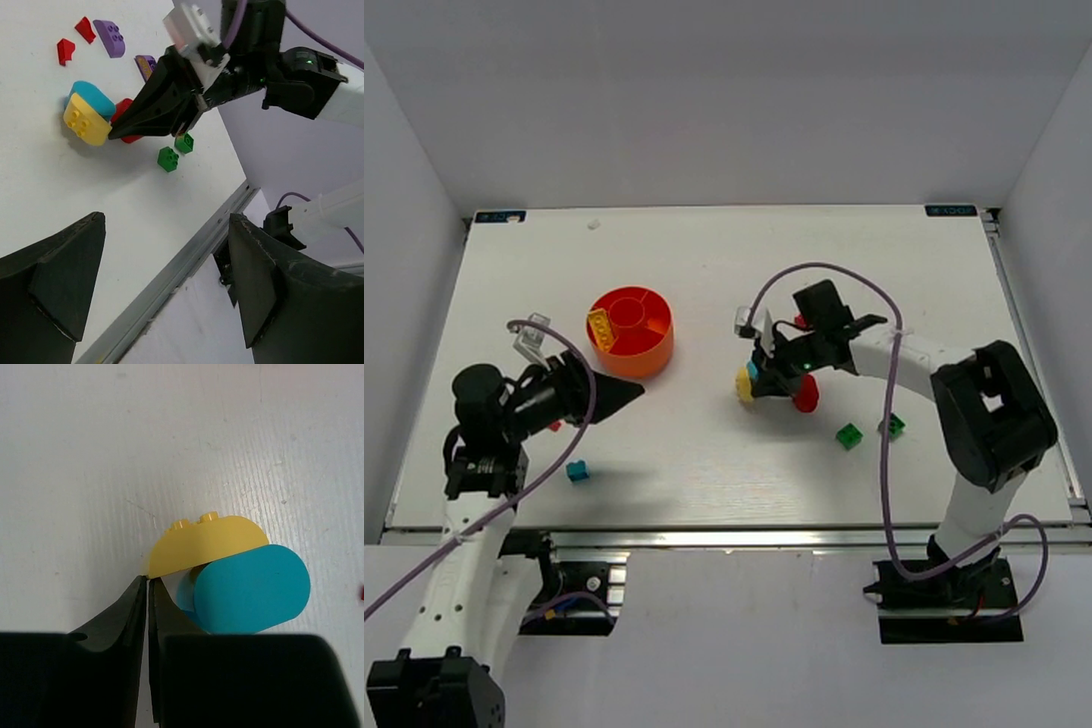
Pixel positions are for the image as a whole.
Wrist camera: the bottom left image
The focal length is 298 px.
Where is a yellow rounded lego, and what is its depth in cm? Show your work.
Position in the image: (210, 544)
Edge pixels: (148, 556), (254, 523)
Apparent span = sqrt((254 - 148)^2 + (556 - 523)^2) = 111 px
Real span ≈ 5.5 cm
Distance from the camera = focal length * real span / apparent span = 298 * 5.5 / 111 = 14.8 cm
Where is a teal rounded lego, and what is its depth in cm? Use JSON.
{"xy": [252, 588], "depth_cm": 13.9}
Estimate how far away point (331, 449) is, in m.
0.180
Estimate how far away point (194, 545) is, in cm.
13.9
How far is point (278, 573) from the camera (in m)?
0.142
